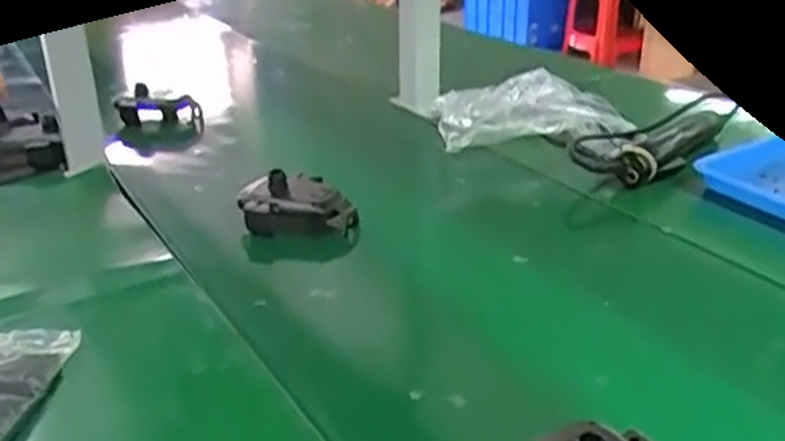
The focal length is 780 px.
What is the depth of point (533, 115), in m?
0.906
